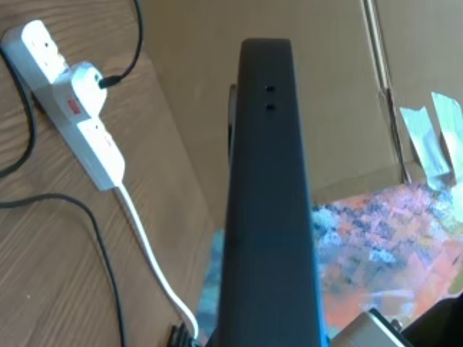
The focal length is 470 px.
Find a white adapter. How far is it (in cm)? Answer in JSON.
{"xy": [70, 95], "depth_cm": 48.0}
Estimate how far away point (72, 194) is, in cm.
51.2
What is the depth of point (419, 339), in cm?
27.5
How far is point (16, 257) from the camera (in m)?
0.397
